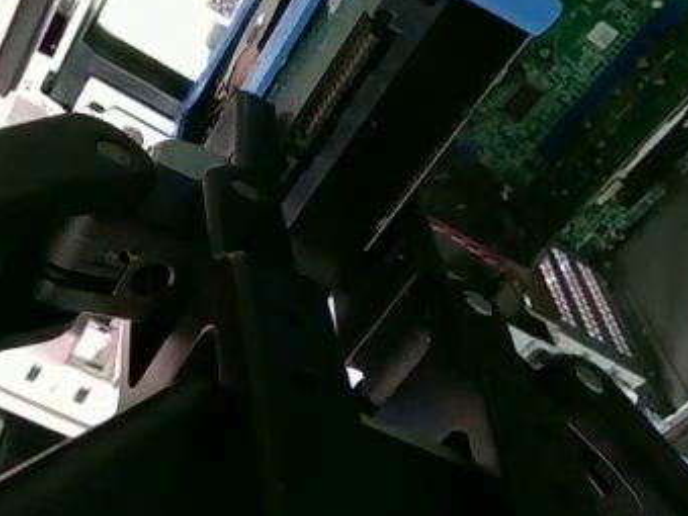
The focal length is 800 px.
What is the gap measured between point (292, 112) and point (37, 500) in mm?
90

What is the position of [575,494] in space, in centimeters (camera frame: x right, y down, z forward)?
(2.5, 2.5, 9.0)

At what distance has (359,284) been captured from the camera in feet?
0.461

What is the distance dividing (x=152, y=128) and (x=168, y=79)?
0.020 metres

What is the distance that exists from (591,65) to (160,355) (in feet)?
1.296

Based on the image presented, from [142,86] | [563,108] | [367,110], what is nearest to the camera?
[367,110]

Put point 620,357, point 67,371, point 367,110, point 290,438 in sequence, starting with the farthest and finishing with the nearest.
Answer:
point 67,371 > point 620,357 > point 367,110 > point 290,438

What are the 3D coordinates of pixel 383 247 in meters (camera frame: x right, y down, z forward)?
(0.007, -0.002, 0.141)

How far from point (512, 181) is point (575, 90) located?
63mm

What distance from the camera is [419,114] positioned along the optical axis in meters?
0.130

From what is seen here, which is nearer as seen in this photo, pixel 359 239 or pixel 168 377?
pixel 168 377

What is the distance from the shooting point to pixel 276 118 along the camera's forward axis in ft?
0.468

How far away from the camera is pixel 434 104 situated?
5.09 inches

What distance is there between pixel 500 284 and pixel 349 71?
239 millimetres

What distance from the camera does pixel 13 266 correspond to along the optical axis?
0.097 meters

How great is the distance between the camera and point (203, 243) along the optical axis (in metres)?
0.109

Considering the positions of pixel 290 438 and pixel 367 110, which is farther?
pixel 367 110

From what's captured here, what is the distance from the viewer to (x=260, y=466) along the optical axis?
0.072 metres

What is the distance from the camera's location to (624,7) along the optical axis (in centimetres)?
43.0

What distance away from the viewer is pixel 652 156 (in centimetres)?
47.6

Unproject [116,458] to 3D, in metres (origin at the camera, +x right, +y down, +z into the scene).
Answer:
(-0.021, 0.018, 0.071)

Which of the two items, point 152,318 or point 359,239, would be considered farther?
point 359,239

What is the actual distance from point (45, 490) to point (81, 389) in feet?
1.871
